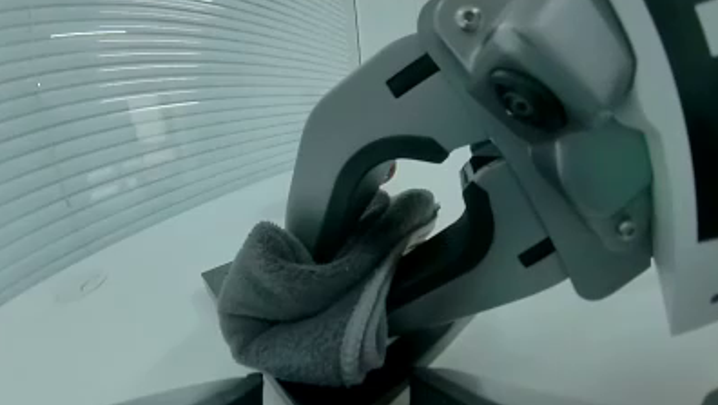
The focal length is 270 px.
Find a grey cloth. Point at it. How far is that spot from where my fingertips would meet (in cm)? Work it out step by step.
Where the fingertips would meet: pixel (350, 361), depth ≈ 11.0 cm
Grey cloth: pixel (305, 307), depth ≈ 11.7 cm
Forward = object depth − fingertip depth = 11.7 − 11.0 = 0.7 cm
Right of the fingertips ≈ -1.9 cm
Down from the fingertips ≈ -2.2 cm
Straight-line distance = √(forward² + right² + down²) = √(0.7² + (-1.9)² + (-2.2)²) = 3.0 cm
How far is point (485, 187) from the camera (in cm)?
9.6
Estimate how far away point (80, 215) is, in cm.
26.5
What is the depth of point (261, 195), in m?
0.437
